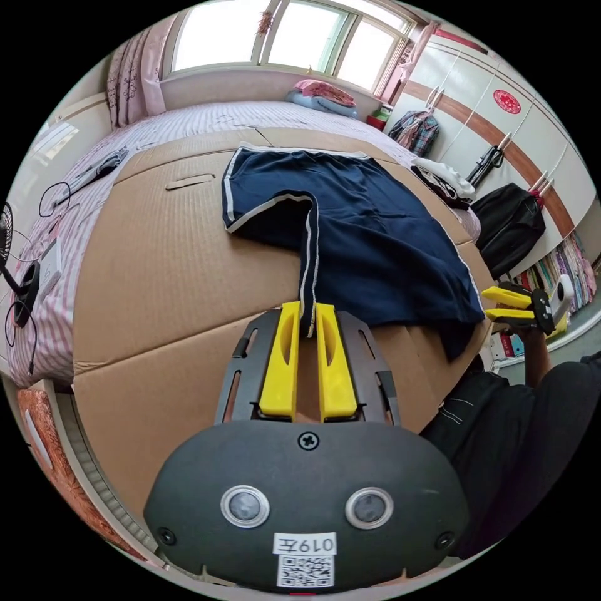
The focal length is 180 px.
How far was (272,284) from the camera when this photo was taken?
23.0 centimetres

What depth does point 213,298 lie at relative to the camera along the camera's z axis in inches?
8.10

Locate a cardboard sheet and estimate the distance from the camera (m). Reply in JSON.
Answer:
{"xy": [169, 263], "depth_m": 0.210}

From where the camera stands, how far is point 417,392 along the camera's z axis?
0.686 ft

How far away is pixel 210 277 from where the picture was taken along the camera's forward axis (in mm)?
216

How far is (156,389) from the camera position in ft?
0.480

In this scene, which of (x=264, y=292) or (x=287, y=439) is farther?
(x=264, y=292)

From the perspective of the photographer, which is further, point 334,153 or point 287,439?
point 334,153

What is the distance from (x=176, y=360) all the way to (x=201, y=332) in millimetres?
45

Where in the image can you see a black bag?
[509, 220]

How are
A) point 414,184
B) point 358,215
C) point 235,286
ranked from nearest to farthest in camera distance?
point 235,286 → point 358,215 → point 414,184

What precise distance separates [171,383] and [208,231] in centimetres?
22.4

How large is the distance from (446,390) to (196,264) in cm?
44.4

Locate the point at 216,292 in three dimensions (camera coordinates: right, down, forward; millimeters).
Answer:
(-110, -17, 210)

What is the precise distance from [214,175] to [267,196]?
0.558ft

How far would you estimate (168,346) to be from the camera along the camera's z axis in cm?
17.0

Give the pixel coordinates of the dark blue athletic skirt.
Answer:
(375,236)

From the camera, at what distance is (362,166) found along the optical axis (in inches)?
17.38

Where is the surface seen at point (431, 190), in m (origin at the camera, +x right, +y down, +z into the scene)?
(0.626, -0.560, 0.615)

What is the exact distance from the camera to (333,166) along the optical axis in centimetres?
39.4
